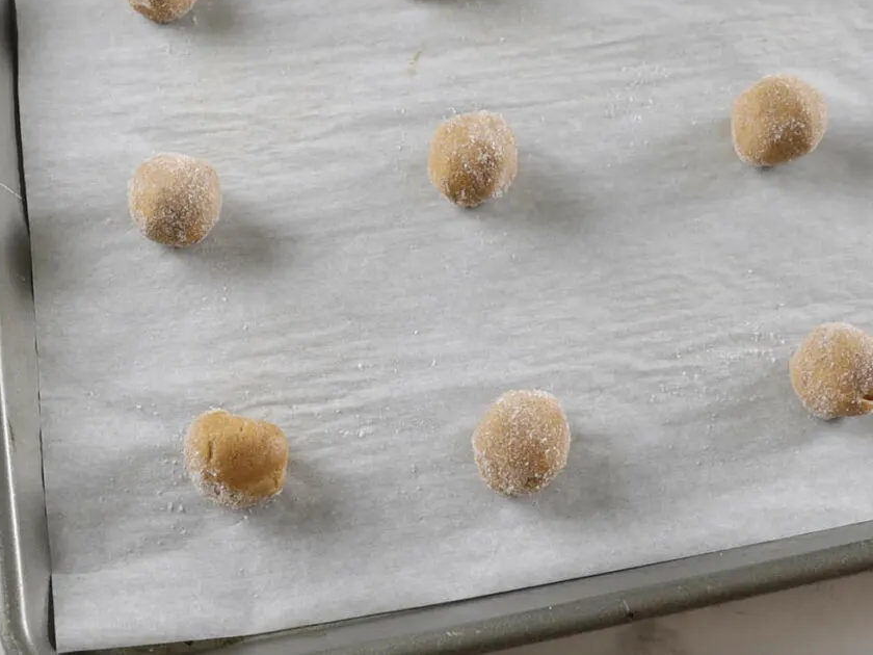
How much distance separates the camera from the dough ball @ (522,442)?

41.5 centimetres

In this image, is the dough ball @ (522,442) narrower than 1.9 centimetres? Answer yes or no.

no

